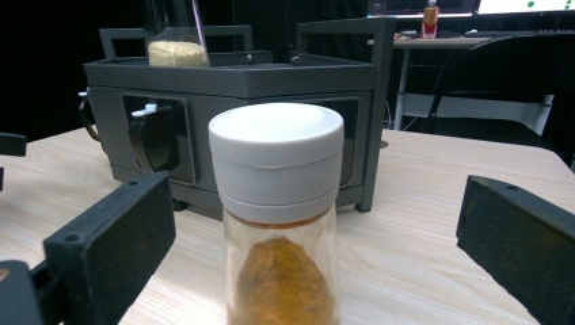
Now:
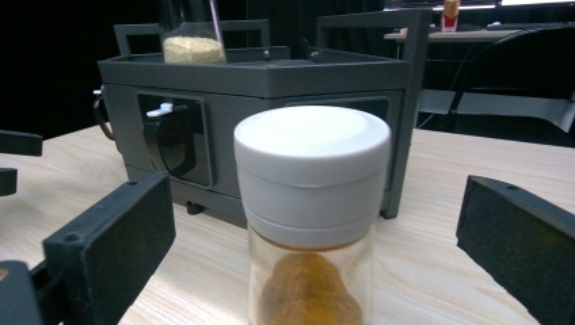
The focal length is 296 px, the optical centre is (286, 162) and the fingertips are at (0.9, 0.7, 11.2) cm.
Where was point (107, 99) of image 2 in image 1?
[93, 101]
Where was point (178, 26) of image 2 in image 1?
[162, 31]
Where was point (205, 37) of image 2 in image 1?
[189, 41]
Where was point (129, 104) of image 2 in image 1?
[115, 106]
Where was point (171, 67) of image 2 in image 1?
[155, 69]
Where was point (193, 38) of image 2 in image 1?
[177, 42]
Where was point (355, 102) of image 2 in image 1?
[329, 102]
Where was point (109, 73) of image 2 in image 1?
[94, 76]
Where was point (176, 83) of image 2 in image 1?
[160, 84]
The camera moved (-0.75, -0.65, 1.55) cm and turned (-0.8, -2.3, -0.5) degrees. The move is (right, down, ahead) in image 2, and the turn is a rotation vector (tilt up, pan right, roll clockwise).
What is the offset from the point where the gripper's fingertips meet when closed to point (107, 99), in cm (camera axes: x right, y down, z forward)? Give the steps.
In image 1: (93, 101)
Lens distortion: small
Without the rotation = (93, 101) rotated by (0.8, 2.3, 0.5) degrees = (110, 97)
Parallax in x = 110 - 107 = 3 px, too small to triangulate
Depth ~ 29.1 cm
Right of the camera ~ -17.8 cm
Down from the camera ~ -6.3 cm
From the fingertips = (right, down, depth) - fingertips = (-17.8, -6.3, 29.1) - (0.9, 0.7, 11.2) = (-18.7, -7.0, 17.9) cm
Between the fingers? no
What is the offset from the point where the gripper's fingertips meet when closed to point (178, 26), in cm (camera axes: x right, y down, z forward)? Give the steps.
In image 1: (162, 31)
Lens distortion: small
Without the rotation = (162, 31) rotated by (0.8, 2.3, 0.5) degrees = (176, 27)
Parallax in x = 176 - 178 = -2 px, too small to triangulate
Depth ~ 27.2 cm
Right of the camera ~ -10.1 cm
Down from the camera ~ -12.6 cm
From the fingertips = (right, down, depth) - fingertips = (-10.1, -12.6, 27.2) - (0.9, 0.7, 11.2) = (-11.0, -13.3, 16.0) cm
Between the fingers? no
